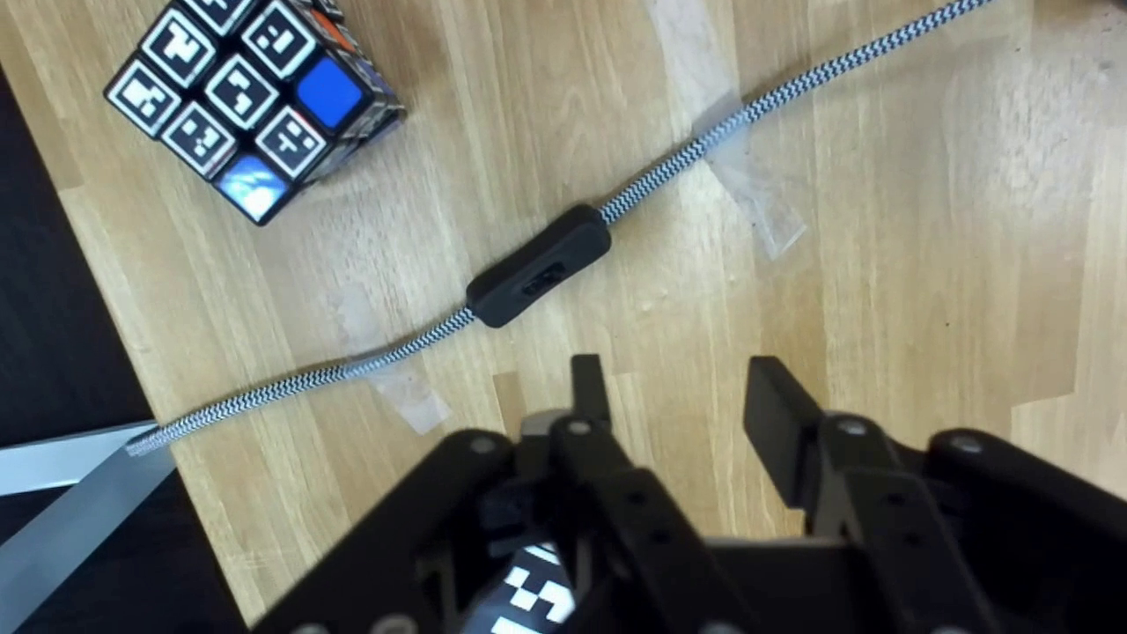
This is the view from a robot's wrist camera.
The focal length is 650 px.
How wide is the black inline switch where the fingers would close on it? Round it. -> 2 centimeters.
Compute the depth of the black inline switch in camera coordinates. Round it. -> 23 centimeters.
how long the black inline switch is? Round it. -> 6 centimeters.
